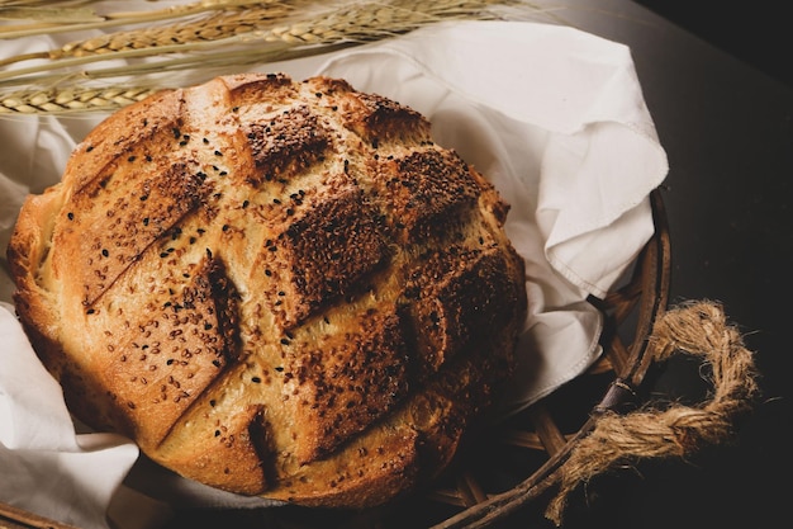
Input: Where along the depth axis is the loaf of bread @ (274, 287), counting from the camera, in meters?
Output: 0.53 m from the camera.
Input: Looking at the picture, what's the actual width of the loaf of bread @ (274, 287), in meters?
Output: 0.23 m
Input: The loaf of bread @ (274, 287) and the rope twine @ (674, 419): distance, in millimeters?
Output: 176 mm
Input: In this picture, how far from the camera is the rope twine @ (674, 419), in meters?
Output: 0.50 m from the camera.
